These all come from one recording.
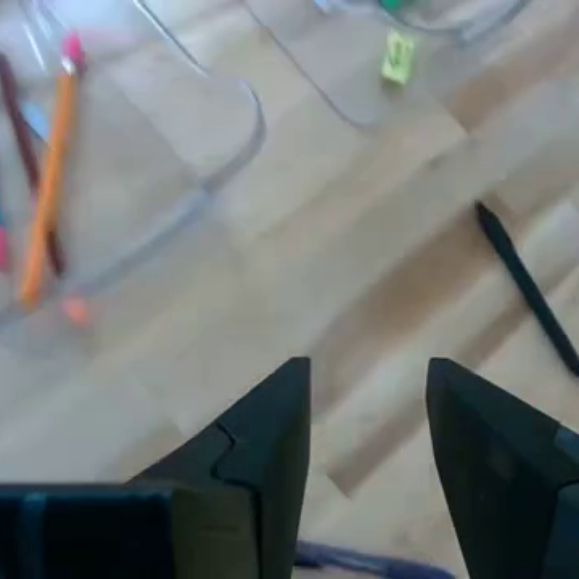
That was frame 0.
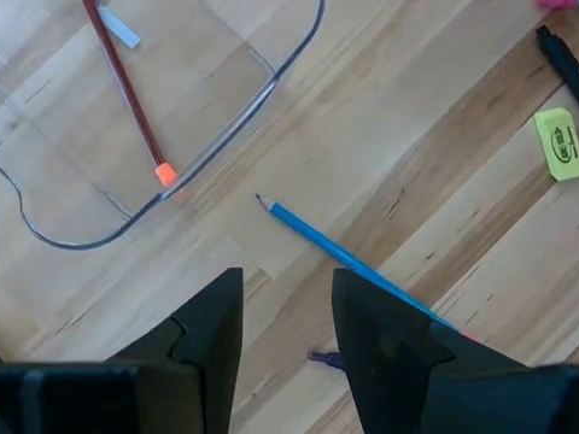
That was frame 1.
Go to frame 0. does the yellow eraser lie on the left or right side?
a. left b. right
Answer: b.
